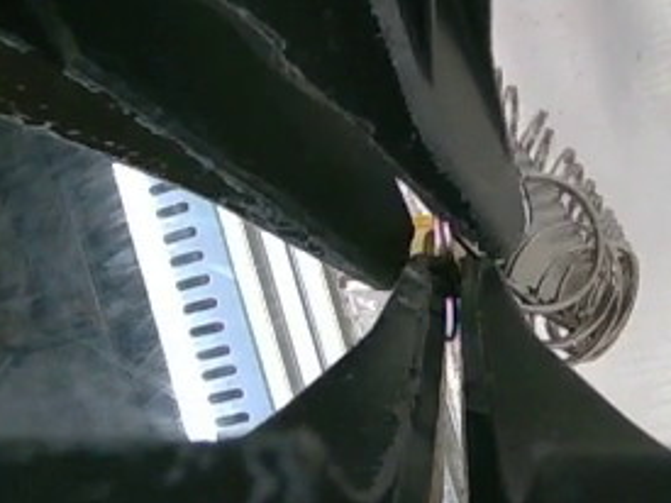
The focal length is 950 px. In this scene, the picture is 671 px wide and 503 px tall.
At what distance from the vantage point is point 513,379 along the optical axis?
0.093 m

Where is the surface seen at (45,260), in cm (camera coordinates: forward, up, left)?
(47.4, -0.3, 13.6)

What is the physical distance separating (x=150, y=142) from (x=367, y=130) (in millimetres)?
26

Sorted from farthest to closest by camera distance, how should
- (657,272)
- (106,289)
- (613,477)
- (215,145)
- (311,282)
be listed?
(106,289), (311,282), (657,272), (215,145), (613,477)

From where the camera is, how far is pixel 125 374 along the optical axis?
18.17 inches

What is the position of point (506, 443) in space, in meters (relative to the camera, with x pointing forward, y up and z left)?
(0.077, -0.015, -0.014)

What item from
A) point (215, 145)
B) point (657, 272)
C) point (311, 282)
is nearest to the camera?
point (215, 145)

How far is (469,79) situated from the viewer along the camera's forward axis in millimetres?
119

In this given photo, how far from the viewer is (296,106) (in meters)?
0.133

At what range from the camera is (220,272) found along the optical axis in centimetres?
43.3

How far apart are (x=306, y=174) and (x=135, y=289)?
0.333m

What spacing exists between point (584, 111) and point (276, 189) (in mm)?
262

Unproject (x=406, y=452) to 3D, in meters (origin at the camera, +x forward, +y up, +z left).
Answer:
(0.077, -0.016, -0.006)

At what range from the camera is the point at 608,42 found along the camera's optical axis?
35.3 centimetres

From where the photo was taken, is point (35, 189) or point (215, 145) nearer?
point (215, 145)

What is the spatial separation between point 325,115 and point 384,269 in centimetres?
2.5

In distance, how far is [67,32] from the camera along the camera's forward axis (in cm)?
9.8

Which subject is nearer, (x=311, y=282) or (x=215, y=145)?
(x=215, y=145)

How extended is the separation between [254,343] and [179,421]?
0.055 metres

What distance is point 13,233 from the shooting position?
492mm

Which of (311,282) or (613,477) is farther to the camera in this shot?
(311,282)

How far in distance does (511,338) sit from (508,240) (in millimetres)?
32

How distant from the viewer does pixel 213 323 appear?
43.9 centimetres
